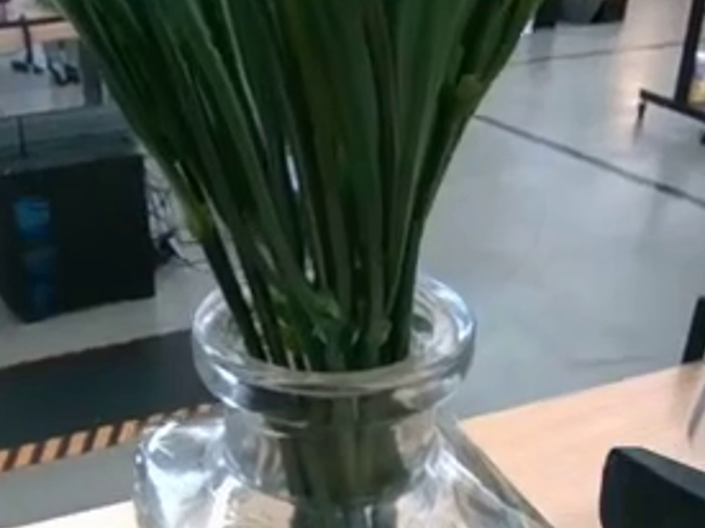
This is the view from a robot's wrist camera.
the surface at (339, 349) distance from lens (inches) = 5
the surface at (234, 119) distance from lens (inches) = 4
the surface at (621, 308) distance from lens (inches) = 104
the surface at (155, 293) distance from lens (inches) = 105
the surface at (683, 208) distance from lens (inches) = 133
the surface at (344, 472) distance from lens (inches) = 5
